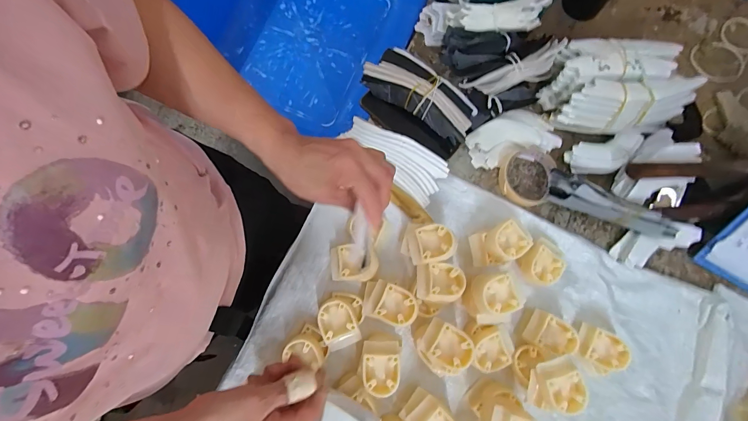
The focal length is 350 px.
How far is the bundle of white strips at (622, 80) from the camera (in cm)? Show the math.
Endpoints: (544, 87), (701, 86)
Actual size: about 24.1 cm
Apparent size = sqrt((701 - 544)^2 + (87 - 86)^2) = 157 px
Distance = focal length * actual size / apparent size = 350 * 24.1 / 157 = 53.7 cm
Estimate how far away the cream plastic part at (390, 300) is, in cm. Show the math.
Endpoints: (365, 294), (418, 312)
Actual size: about 7.3 cm
Apparent size = sqrt((418 - 365)^2 + (312 - 294)^2) = 56 px
Distance = focal length * actual size / apparent size = 350 * 7.3 / 56 = 45.6 cm
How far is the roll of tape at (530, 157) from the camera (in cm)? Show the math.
Endpoints: (499, 167), (556, 167)
Actual size: about 8.7 cm
Apparent size = 556 - 499 = 57 px
Distance = focal length * actual size / apparent size = 350 * 8.7 / 57 = 53.4 cm
